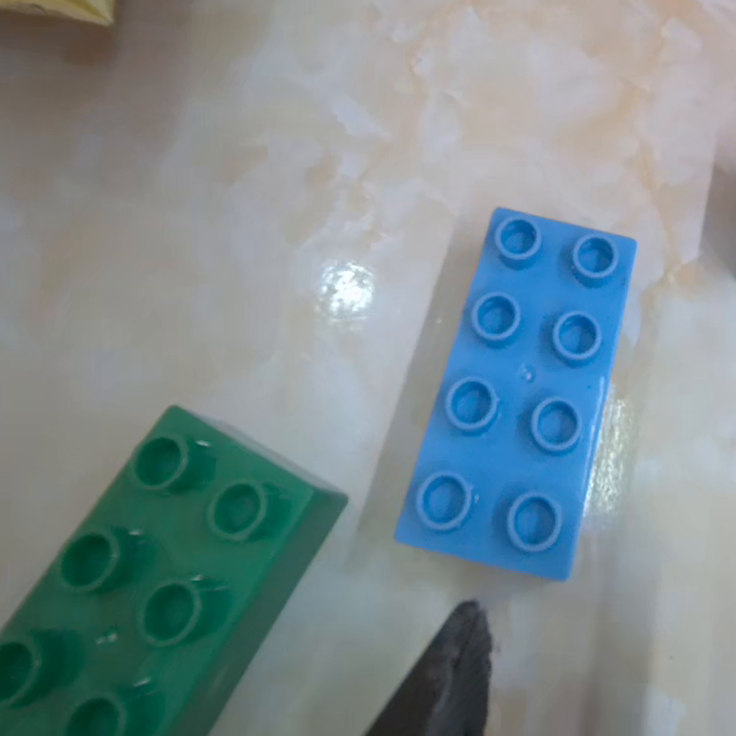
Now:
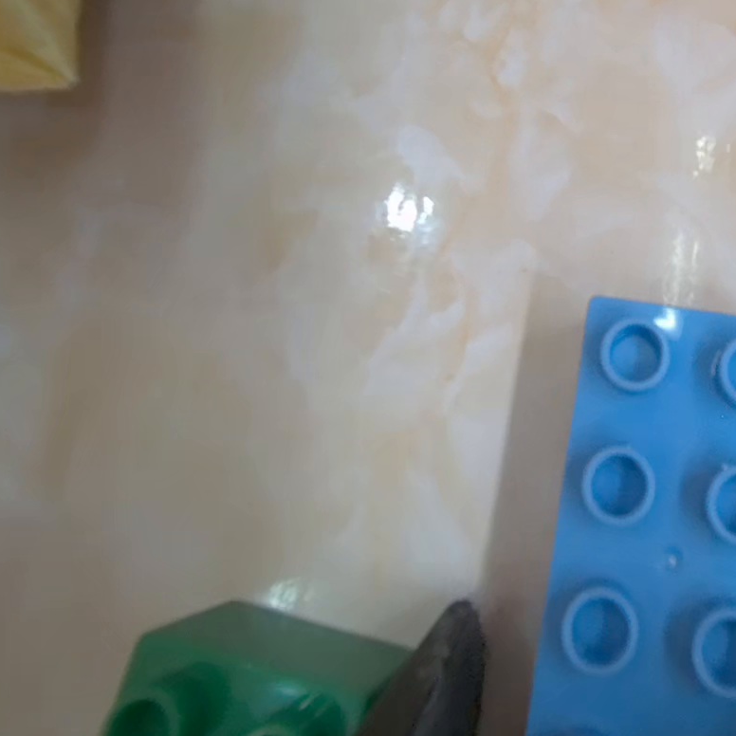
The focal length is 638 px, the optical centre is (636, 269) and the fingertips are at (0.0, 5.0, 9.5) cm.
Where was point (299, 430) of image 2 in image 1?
[237, 296]
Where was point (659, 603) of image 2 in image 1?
[515, 400]
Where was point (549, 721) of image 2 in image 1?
[429, 460]
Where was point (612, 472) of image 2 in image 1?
[493, 311]
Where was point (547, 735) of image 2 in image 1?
[427, 468]
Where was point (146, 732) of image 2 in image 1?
[162, 462]
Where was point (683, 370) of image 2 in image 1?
[549, 250]
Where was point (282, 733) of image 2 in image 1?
[253, 483]
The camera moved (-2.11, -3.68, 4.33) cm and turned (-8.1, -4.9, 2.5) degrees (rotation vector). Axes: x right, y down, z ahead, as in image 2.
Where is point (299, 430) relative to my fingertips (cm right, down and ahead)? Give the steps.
Same point in image 1: (237, 296)
Lens distortion: small
Corrected for the turn = (237, 296) rotated by (8.1, 4.9, -2.5) degrees = (308, 222)
Parallax in y = 222 - 430 = -208 px
Pixels from centre = 222 - 269 = -47 px
Depth = (focal length * move down - pixels from centre * move ahead) / parallax = (638 * (-3.68) - (-47) * 4.33) / (-208) = (-2347.84 - (-203.51)) / (-208) = -2144.33 / (-208) = 10.3 cm
Right of the camera ~ -5.5 cm
Down from the camera ~ 2.4 cm
From the fingertips = (right, down, depth) - fingertips = (-5.5, 2.4, 10.3) - (0.0, 5.0, 9.5) = (-5.5, -2.6, 0.8) cm
Between the fingers? no
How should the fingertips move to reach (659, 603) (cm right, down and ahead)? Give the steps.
Same point in image 1: (515, 400)
Lens distortion: small
Corrected for the turn = (515, 400) rotated by (8.1, 4.9, -2.5) degrees = (576, 311)
Parallax in y = 311 - 603 = -292 px
Pixels from centre = 311 - 269 = 42 px
Depth = (focal length * move down - pixels from centre * move ahead) / parallax = (638 * (-3.68) - 42 * 4.33) / (-292) = (-2347.84 - 181.86) / (-292) = -2529.7 / (-292) = 8.7 cm
Right of the camera ~ 0.3 cm
Down from the camera ~ 4.3 cm
From the fingertips = (right, down, depth) - fingertips = (0.3, 4.3, 8.7) - (0.0, 5.0, 9.5) = (0.3, -0.7, -0.8) cm
Between the fingers? maybe
